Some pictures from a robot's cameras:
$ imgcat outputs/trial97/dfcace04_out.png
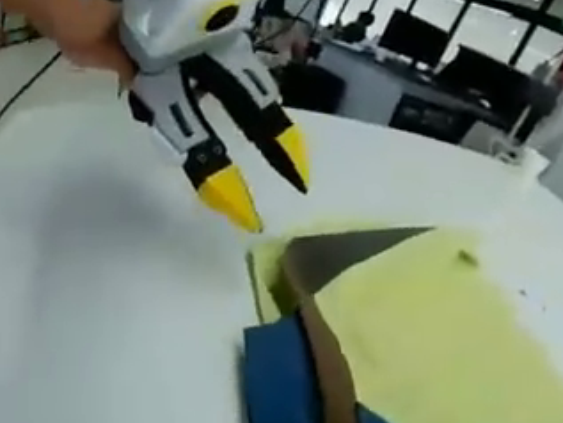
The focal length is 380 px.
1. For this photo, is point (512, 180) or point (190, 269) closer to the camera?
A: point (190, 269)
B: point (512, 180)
A
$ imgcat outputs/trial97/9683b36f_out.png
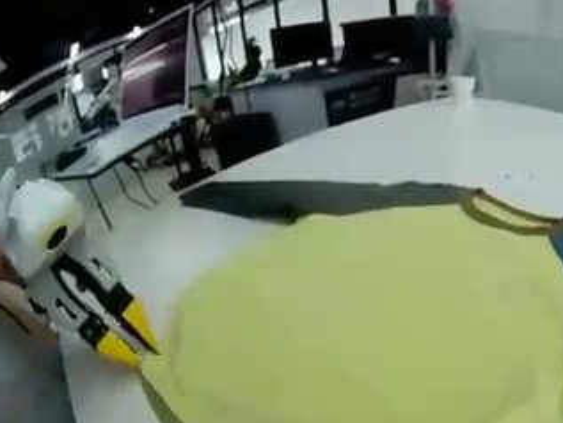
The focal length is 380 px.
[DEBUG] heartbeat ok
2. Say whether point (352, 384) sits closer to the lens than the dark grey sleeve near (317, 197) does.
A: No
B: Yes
B
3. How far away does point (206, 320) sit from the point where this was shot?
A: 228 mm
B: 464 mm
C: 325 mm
C
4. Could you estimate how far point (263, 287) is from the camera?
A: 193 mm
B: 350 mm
B
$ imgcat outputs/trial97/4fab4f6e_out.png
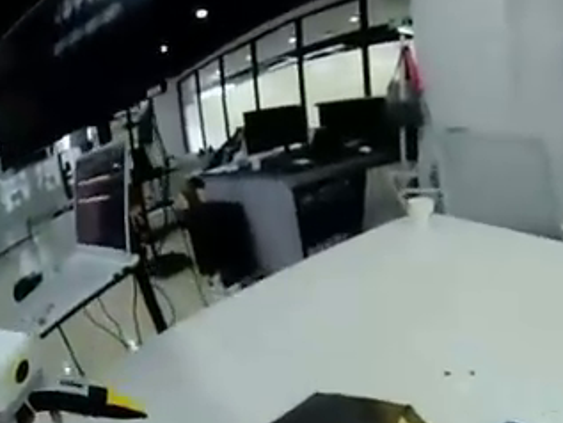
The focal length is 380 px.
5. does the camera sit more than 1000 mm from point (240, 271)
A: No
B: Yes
B
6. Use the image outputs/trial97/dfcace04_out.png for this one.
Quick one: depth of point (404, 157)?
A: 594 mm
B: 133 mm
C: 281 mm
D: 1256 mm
A
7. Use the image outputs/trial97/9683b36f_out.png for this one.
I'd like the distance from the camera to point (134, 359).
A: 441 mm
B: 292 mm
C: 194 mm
B
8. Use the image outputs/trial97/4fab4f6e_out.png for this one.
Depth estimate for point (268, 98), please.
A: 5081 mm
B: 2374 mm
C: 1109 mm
A
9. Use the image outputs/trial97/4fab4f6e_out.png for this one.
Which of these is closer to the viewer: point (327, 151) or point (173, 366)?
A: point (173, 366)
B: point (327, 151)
A
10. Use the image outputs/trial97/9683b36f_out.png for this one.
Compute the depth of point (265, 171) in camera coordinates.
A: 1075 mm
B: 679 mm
B
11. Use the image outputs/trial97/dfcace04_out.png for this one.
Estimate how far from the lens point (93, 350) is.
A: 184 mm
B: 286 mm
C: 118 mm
A
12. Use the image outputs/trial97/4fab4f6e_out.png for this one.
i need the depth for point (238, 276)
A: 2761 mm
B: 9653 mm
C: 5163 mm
A
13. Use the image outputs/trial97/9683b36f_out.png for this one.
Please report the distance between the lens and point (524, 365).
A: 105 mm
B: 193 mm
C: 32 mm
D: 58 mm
B
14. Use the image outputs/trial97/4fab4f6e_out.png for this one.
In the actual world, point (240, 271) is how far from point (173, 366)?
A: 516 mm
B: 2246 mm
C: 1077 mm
B
